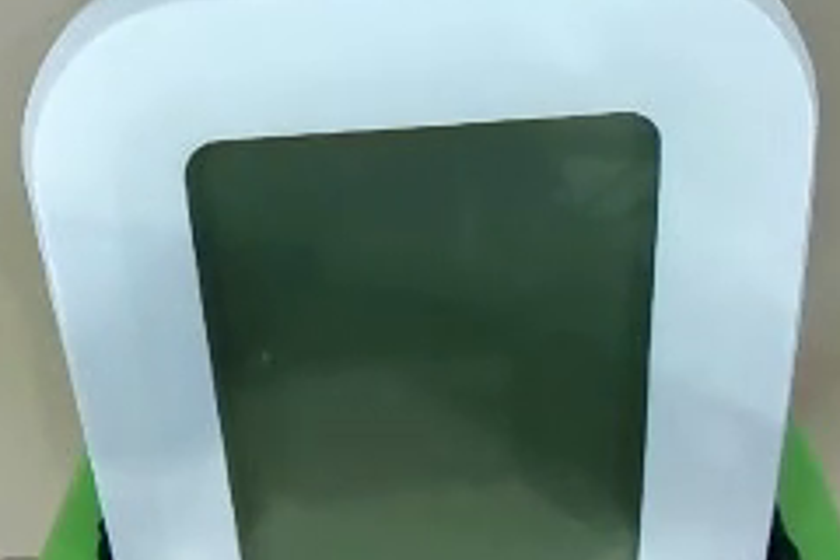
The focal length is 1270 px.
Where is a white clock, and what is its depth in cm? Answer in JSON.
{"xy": [418, 173], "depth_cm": 10.0}
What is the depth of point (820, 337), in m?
0.168
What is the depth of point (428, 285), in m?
0.103
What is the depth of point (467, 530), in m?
0.112
